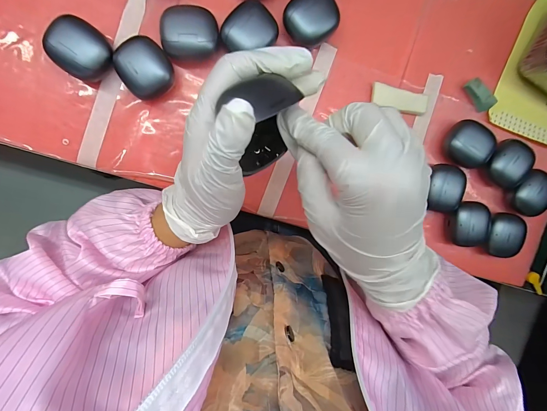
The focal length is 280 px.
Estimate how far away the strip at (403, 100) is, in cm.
32.7
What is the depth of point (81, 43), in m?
0.263
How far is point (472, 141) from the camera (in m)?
0.321
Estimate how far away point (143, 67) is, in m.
0.269
